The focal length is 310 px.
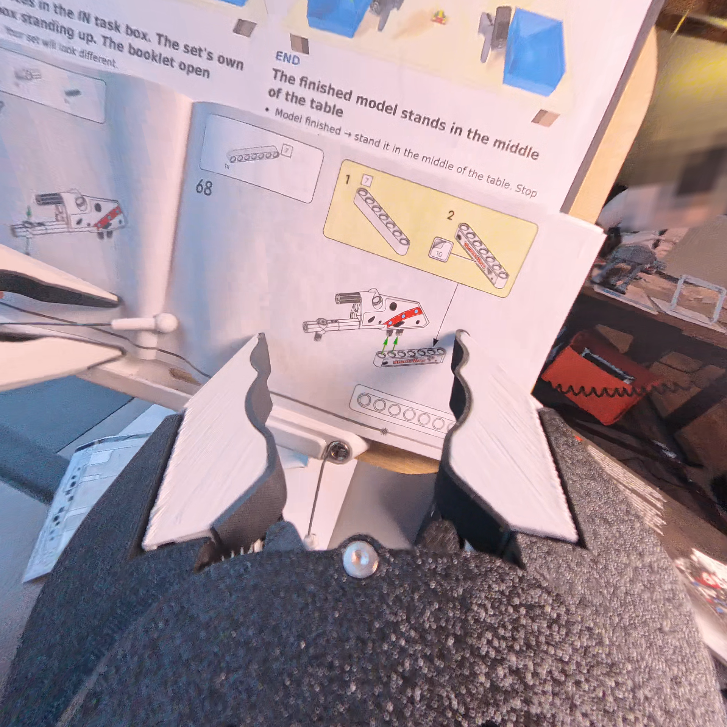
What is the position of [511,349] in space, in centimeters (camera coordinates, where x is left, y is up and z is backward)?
(-6.6, 0.6, -13.7)

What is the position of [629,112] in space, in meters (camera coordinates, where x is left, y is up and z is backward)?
(-0.103, 0.097, -0.118)

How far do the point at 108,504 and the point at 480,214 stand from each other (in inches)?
5.99

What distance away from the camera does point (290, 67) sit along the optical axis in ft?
0.427

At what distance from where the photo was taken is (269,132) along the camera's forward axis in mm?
135

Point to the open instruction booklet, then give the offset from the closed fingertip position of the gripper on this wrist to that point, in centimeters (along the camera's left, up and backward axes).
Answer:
(244,244), offset (5.7, 4.3, 0.7)

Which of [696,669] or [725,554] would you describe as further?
[725,554]

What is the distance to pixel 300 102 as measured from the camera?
13.2 cm

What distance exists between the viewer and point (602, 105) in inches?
4.56

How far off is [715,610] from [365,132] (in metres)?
0.284

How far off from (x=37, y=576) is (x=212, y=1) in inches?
13.66

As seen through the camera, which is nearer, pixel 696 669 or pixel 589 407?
pixel 696 669

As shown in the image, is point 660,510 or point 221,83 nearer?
point 221,83

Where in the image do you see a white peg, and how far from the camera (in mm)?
(145,323), 153 mm

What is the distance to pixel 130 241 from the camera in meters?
0.150

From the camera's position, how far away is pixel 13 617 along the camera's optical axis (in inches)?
7.67

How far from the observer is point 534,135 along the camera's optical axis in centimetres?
12.1

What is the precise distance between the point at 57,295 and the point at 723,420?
121.28 inches

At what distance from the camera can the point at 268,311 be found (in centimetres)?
15.0
